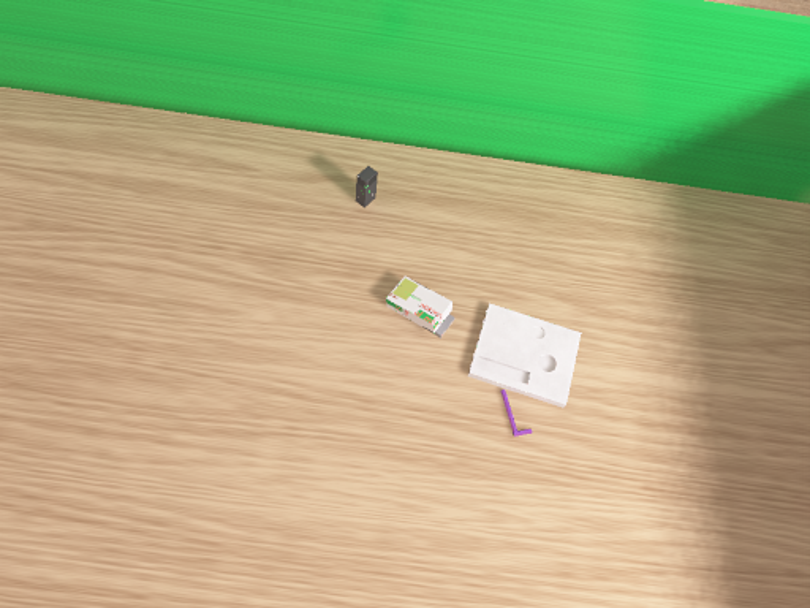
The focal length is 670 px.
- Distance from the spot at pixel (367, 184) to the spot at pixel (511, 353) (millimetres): 392
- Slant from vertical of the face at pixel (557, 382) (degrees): 90
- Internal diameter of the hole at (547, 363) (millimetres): 32
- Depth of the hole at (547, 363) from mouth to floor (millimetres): 9
